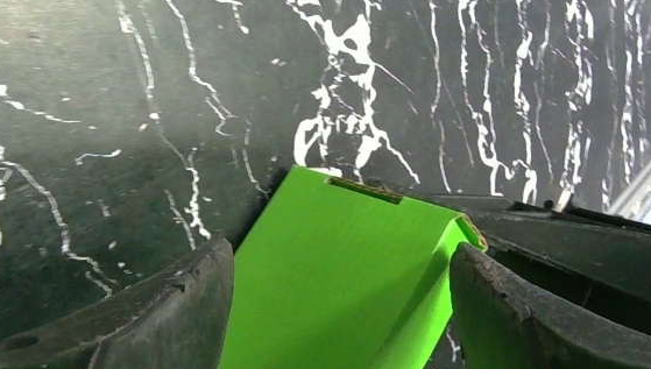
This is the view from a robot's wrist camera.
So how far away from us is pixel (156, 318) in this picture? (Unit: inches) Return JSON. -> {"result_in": 3.5}
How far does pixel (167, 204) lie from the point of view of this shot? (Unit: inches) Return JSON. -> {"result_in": 7.0}
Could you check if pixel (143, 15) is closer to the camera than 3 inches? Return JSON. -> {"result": false}
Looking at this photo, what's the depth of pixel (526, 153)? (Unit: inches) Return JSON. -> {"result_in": 14.1}
